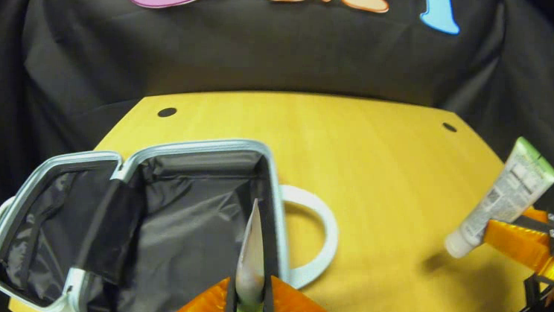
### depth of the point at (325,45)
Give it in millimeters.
Approximately 587 millimeters.

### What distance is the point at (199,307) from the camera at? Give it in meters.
The camera is 0.09 meters from the point at (199,307).

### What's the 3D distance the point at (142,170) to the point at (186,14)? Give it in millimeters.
approx 481 millimeters

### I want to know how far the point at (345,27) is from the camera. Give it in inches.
Estimated at 21 inches.

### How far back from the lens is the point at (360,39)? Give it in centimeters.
The camera is 57 centimeters from the point at (360,39).

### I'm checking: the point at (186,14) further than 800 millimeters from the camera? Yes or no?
no

